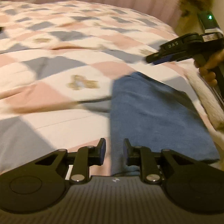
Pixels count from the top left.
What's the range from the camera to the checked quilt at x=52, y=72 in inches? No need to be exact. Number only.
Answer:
13
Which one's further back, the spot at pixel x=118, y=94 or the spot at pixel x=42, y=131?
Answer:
spot at pixel x=118, y=94
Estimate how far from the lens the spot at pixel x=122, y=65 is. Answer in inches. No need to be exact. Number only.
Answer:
16
